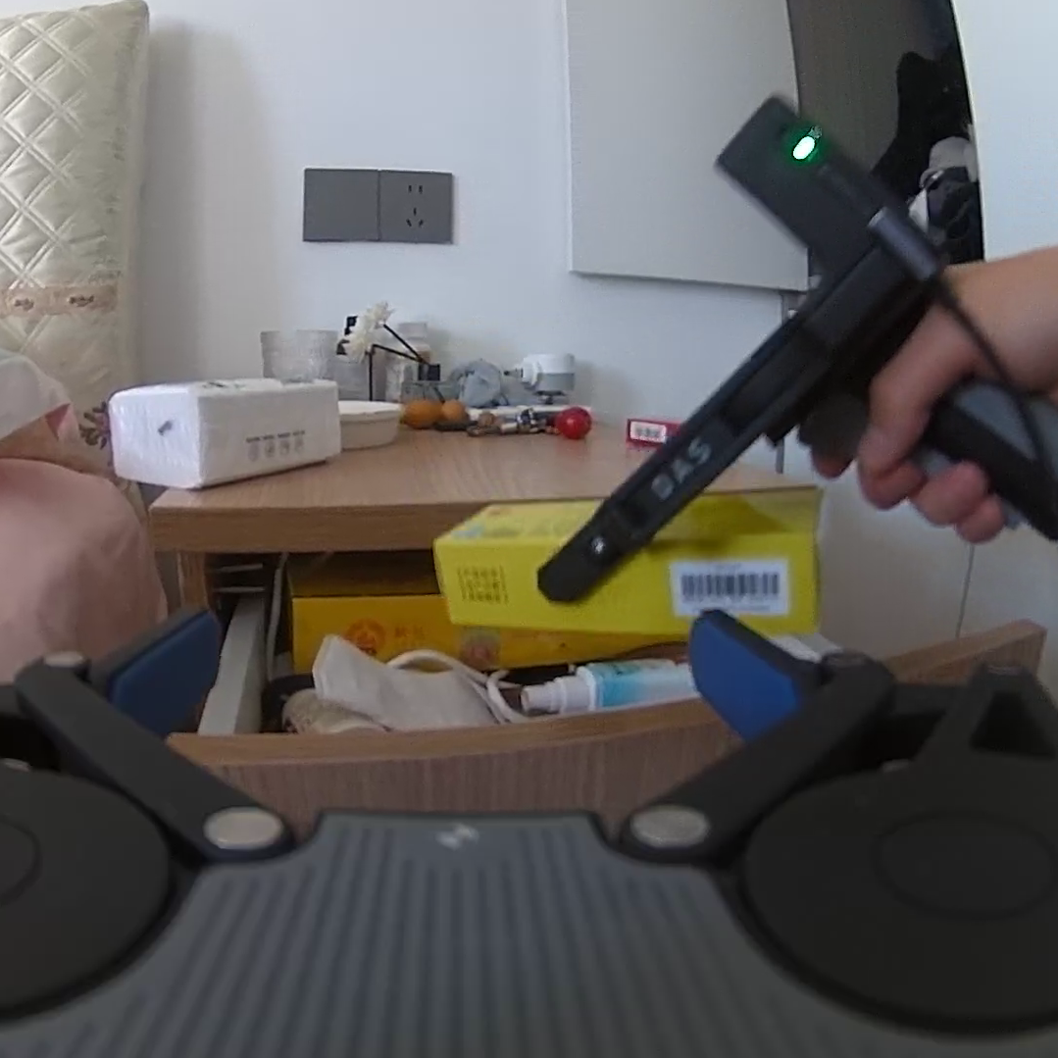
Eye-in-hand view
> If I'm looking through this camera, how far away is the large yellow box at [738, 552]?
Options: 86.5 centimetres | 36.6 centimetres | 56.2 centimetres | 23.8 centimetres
23.8 centimetres
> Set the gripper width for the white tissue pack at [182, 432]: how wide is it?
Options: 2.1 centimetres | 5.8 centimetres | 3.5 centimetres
5.8 centimetres
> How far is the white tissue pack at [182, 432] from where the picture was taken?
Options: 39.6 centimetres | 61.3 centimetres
39.6 centimetres
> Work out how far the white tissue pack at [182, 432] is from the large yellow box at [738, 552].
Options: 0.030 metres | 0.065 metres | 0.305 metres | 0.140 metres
0.305 metres
